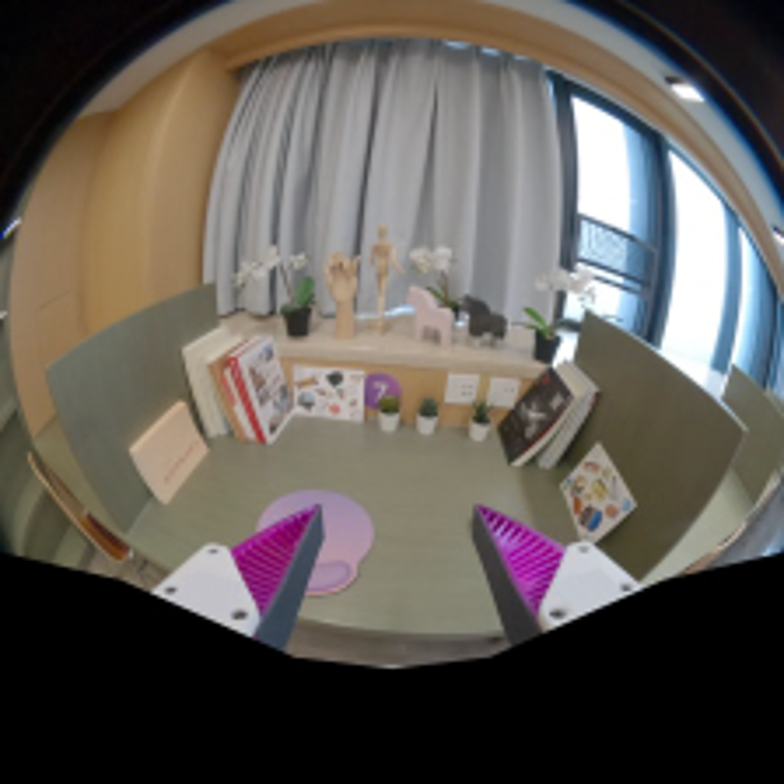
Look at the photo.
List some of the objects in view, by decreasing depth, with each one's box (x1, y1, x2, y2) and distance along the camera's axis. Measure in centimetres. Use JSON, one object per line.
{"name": "book", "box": [294, 364, 364, 420], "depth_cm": 86.7}
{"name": "wooden mannequin figure", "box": [371, 228, 406, 332], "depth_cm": 85.9}
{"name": "white orchid plant", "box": [410, 245, 458, 308], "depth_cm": 84.3}
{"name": "pink horse figurine", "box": [406, 287, 455, 346], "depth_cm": 83.2}
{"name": "small potted plant", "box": [378, 396, 399, 430], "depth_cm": 83.0}
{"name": "black horse figurine", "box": [462, 294, 508, 340], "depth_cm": 82.7}
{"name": "small potted plant", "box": [416, 399, 438, 434], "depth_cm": 82.0}
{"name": "small potted plant", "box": [469, 402, 490, 441], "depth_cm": 80.3}
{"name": "wooden mannequin figure", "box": [326, 252, 360, 340], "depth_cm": 77.9}
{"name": "book", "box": [234, 336, 294, 444], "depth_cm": 76.1}
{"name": "book", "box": [497, 368, 574, 466], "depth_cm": 73.7}
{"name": "white orchid plant", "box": [234, 245, 315, 312], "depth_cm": 72.9}
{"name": "book", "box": [182, 326, 238, 438], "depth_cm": 72.5}
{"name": "book", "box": [206, 336, 248, 441], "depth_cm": 71.1}
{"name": "book", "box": [536, 360, 598, 469], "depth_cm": 62.2}
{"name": "white orchid plant", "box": [522, 266, 595, 340], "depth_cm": 61.4}
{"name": "book", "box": [130, 402, 206, 504], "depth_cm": 57.1}
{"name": "purple mouse pad", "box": [256, 490, 374, 595], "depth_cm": 55.1}
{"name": "book", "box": [560, 444, 637, 542], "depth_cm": 52.8}

